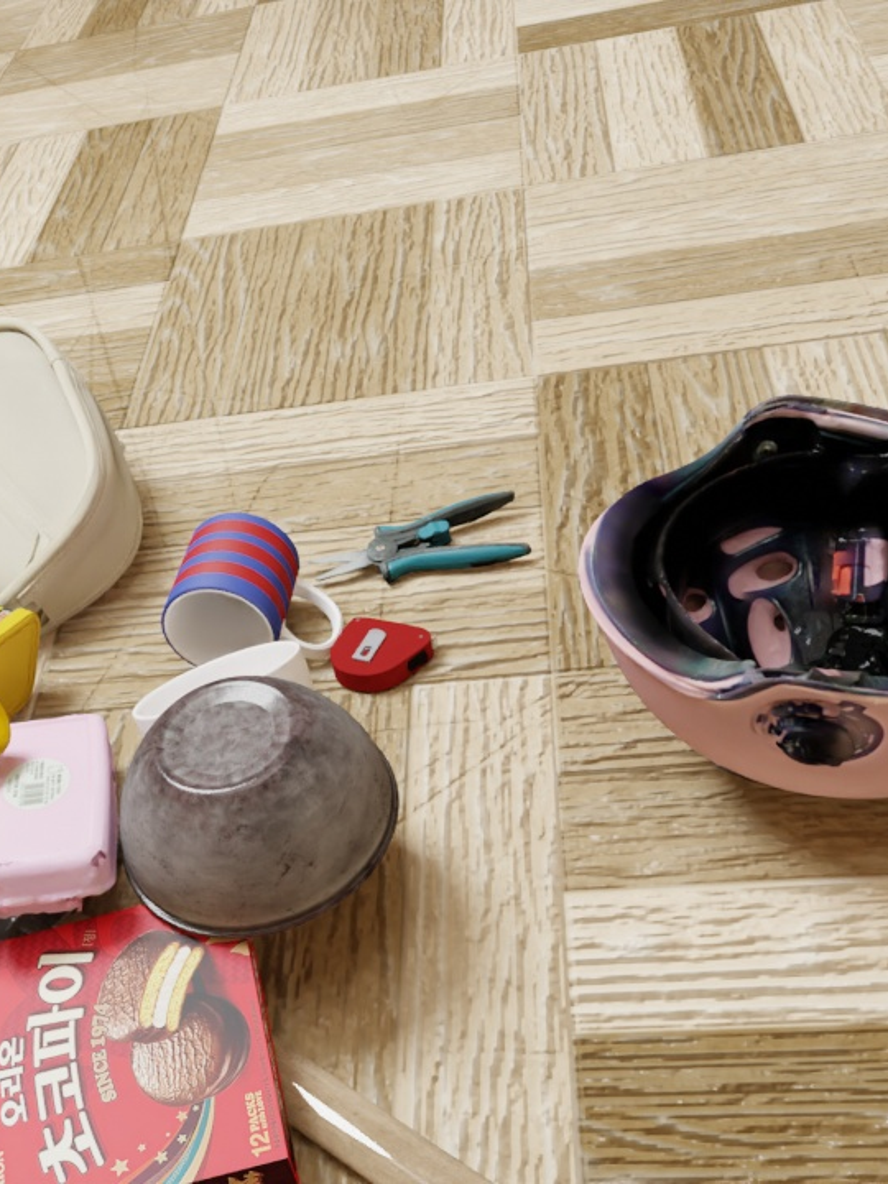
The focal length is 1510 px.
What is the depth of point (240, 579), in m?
0.93
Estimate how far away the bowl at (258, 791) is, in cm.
74.8
